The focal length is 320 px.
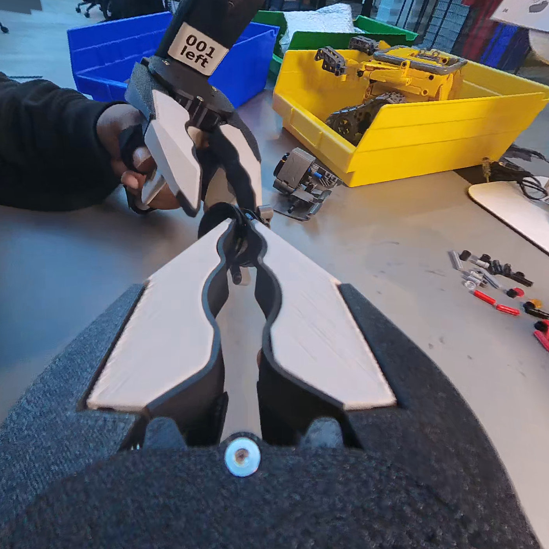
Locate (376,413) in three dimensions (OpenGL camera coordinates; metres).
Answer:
(0.020, -0.027, -0.066)

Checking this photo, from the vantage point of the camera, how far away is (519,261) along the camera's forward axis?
1.099 ft

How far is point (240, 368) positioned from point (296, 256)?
0.425 feet

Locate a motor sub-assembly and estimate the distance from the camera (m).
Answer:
[304, 182], 0.360 m

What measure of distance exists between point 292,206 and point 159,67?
173mm

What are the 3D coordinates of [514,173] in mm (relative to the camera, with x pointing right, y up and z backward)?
(328, 141, -457)

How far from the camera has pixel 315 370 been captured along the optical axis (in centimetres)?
7.3

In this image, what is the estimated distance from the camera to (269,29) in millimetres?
543

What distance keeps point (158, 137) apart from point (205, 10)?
11.1cm

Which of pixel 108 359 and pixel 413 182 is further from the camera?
pixel 413 182

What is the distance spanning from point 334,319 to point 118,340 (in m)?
0.055

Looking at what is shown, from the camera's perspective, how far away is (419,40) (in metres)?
4.599

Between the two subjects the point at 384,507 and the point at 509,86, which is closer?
the point at 384,507

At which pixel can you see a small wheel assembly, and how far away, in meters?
(243, 250), 0.139 meters

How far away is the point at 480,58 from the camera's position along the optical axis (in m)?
4.036

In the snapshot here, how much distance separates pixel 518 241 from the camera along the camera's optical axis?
35.8cm

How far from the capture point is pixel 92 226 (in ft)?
0.931

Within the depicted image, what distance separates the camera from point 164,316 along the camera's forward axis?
0.269 ft

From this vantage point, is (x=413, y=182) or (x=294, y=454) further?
(x=413, y=182)
